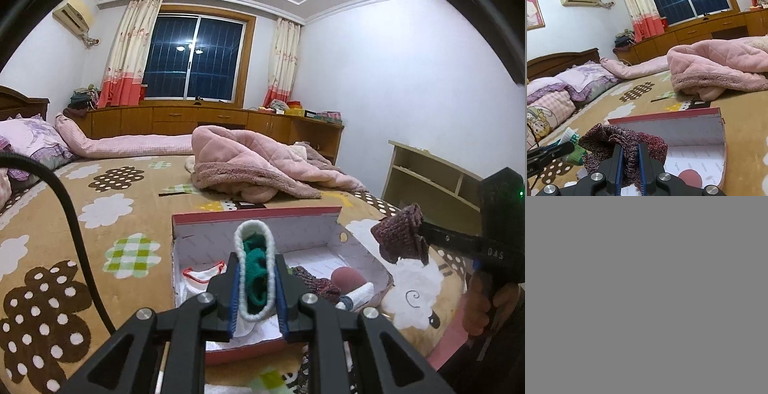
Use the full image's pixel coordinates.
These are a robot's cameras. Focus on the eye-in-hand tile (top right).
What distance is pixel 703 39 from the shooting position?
2107mm

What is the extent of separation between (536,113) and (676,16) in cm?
277.7

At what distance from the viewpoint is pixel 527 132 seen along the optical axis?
0.67 meters

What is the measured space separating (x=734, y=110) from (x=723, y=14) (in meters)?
2.29

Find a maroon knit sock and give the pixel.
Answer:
[627,147]

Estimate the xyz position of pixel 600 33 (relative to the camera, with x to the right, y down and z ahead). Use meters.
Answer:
(-0.816, -1.185, 2.508)

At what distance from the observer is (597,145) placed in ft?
0.41

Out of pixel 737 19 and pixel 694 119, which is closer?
pixel 694 119

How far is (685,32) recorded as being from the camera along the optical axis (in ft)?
7.14

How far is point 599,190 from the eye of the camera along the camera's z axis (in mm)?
66

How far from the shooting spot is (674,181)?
0.07 meters

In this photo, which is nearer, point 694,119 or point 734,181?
point 734,181

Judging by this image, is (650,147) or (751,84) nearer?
(650,147)

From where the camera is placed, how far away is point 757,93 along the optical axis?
390mm

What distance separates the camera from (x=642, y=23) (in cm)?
250.8

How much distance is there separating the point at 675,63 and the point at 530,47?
5.682 ft

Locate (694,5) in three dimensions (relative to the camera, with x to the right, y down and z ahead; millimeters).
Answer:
(897, -1715, 2385)

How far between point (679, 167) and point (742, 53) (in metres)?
0.49
